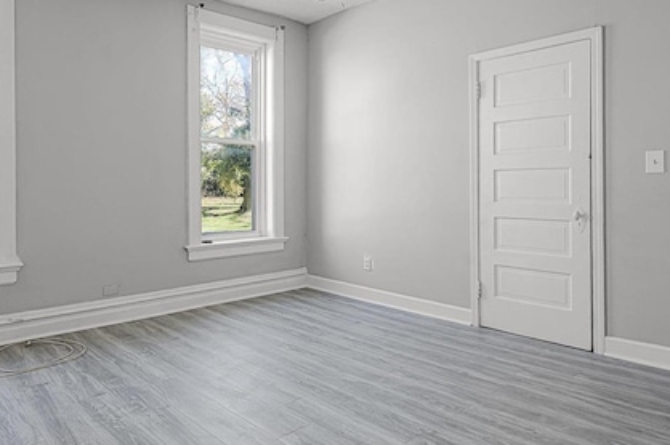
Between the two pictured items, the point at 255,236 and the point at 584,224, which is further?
the point at 255,236

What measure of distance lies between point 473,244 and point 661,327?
4.12 ft

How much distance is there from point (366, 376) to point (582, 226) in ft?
5.84

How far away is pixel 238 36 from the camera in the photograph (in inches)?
183

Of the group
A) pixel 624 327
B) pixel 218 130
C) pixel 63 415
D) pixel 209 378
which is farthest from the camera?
pixel 218 130

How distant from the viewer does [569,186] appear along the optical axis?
3548 millimetres

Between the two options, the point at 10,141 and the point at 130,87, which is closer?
the point at 10,141

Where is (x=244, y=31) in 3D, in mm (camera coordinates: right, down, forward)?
(-880, -1831, 4643)

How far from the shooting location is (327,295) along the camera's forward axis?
196 inches

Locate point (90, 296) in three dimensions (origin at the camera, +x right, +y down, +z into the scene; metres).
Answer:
(-1.90, 0.58, 3.65)

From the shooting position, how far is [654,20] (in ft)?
10.5

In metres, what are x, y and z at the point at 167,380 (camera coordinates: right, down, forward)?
(-0.95, 0.89, 2.70)

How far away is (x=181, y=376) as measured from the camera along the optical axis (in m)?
2.76

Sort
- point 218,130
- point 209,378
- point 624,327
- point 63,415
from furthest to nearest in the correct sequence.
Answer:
point 218,130, point 624,327, point 209,378, point 63,415

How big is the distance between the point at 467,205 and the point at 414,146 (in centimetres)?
72

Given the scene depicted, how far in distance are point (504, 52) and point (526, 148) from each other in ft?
2.40

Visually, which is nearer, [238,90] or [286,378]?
[286,378]

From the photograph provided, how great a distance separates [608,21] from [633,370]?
7.04 ft

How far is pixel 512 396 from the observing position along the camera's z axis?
272 centimetres

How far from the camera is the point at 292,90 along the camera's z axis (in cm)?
516

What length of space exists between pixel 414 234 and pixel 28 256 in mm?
3082

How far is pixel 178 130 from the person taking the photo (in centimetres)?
417

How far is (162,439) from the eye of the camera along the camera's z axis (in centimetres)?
207
